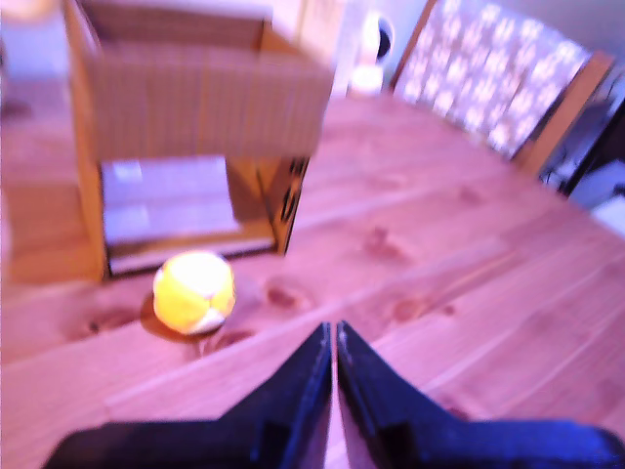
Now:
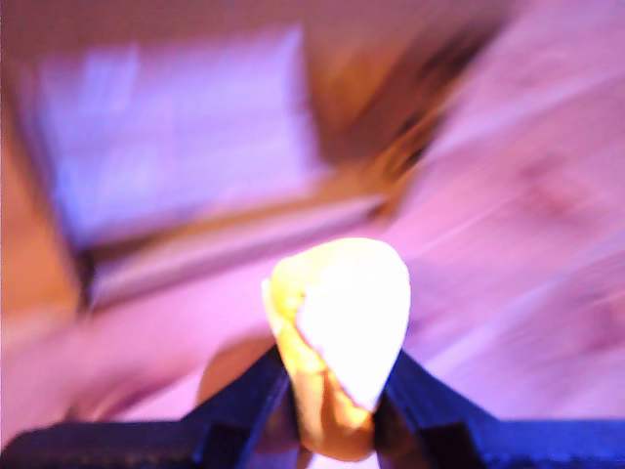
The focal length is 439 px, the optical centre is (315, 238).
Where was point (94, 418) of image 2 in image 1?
[104, 328]
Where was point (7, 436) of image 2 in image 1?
[59, 331]
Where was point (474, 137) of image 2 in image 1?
[348, 211]
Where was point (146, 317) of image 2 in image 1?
[138, 285]
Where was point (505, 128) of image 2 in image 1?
[369, 208]
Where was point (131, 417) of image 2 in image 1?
[127, 327]
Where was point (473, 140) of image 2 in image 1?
[347, 213]
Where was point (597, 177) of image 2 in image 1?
[420, 238]
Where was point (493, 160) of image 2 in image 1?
[357, 225]
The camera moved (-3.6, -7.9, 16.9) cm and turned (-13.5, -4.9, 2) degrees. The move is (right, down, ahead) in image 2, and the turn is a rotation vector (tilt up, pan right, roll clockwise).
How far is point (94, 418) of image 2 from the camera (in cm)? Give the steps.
Match in image 1: (104, 328)
Lens distortion: small
With the camera's turn undone = (104, 328) rotated by (13.5, 4.9, -2) degrees = (154, 228)
Disparity in y = 228 − 418 = -190 px
Pixels from centre = 228 − 238 = -10 px
Depth = (focal length × move down − pixels from centre × move ahead) ÷ disparity = (439 × (-7.9) − (-10) × 16.9) ÷ (-190) = (-3468.1 − (-169)) ÷ (-190) = -3299.1 ÷ (-190) = 17.4 cm
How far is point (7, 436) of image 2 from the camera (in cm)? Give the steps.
Match in image 1: (59, 331)
Lens distortion: small
With the camera's turn undone = (59, 331) rotated by (13.5, 4.9, -2) degrees = (114, 232)
Disparity in y = 232 − 436 = -204 px
Pixels from centre = 232 − 238 = -6 px
Depth = (focal length × move down − pixels from centre × move ahead) ÷ disparity = (439 × (-7.9) − (-6) × 16.9) ÷ (-204) = (-3468.1 − (-101.4)) ÷ (-204) = -3366.7 ÷ (-204) = 16.5 cm
